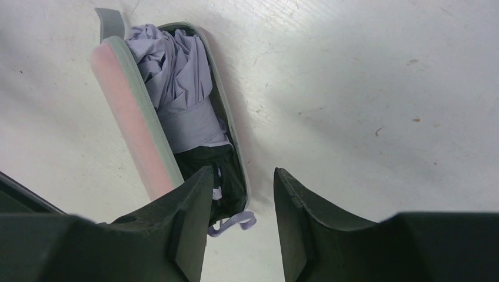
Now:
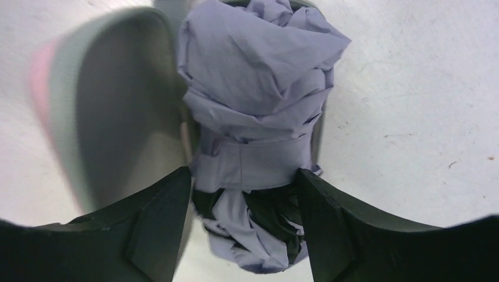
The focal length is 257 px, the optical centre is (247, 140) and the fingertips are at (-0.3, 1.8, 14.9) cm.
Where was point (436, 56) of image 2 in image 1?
[309, 38]
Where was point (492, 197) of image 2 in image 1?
[446, 163]
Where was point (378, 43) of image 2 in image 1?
[258, 40]
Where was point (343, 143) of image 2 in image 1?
[267, 124]
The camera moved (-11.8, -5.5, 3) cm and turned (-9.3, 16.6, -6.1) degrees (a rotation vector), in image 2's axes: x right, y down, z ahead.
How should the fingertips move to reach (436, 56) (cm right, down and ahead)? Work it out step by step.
Match in image 1: (309, 38)
Lens distortion: small
Without the rotation = (309, 38) rotated by (9.3, -16.6, 6.1) degrees = (248, -6)
Shift in x = 248 − 436 = -188 px
Pixels from centre = 248 − 247 = 1 px
Depth = (focal length × move right − pixels from centre × move ahead) ÷ shift = (257 × (-11.8) − 1 × 3) ÷ (-188) = (-3032.6 − 3) ÷ (-188) = -3035.6 ÷ (-188) = 16.1 cm
Right of the camera ≈ 12.1 cm
Down from the camera ≈ -5.4 cm
Offset = (right, down, depth) − fingertips = (12.1, -5.4, 16.1) − (-0.3, 1.8, 14.9) = (12.4, -7.2, 1.2) cm
Between the fingers? no
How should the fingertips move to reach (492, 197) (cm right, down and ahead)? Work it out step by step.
Match in image 1: (446, 163)
Lens distortion: small
Without the rotation = (446, 163) rotated by (9.3, -16.6, 6.1) degrees = (345, 135)
Shift in x = 345 − 492 = -147 px
Pixels from centre = 345 − 247 = 98 px
Depth = (focal length × move right − pixels from centre × move ahead) ÷ shift = (257 × (-11.8) − 98 × 3) ÷ (-147) = (-3032.6 − 294) ÷ (-147) = -3326.6 ÷ (-147) = 22.6 cm
Right of the camera ≈ 21.9 cm
Down from the camera ≈ 5.1 cm
Offset = (right, down, depth) − fingertips = (21.9, 5.1, 22.6) − (-0.3, 1.8, 14.9) = (22.2, 3.3, 7.7) cm
Between the fingers? no
